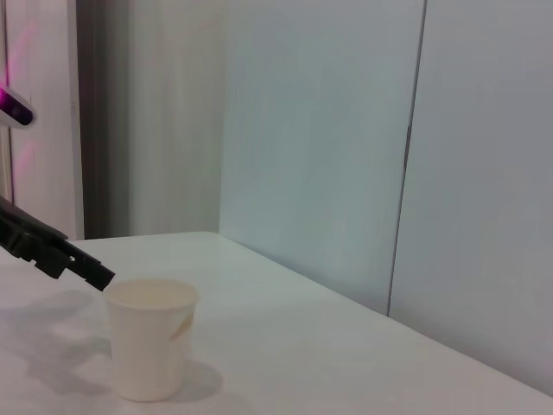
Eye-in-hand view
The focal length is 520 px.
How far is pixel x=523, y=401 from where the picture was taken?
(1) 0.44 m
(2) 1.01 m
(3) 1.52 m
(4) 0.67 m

1

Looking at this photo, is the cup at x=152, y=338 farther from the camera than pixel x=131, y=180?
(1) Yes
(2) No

2

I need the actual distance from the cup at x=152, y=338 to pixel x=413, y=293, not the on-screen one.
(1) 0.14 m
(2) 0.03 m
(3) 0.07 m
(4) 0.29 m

4

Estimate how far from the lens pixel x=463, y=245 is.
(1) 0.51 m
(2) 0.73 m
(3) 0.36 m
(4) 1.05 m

1

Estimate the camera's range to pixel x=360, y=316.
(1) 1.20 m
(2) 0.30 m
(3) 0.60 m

3

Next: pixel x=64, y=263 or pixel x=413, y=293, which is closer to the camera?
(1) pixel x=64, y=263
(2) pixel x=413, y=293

1

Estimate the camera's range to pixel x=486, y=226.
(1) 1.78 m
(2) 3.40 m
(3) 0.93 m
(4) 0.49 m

4

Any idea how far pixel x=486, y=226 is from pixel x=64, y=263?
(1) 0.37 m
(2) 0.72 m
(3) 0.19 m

1

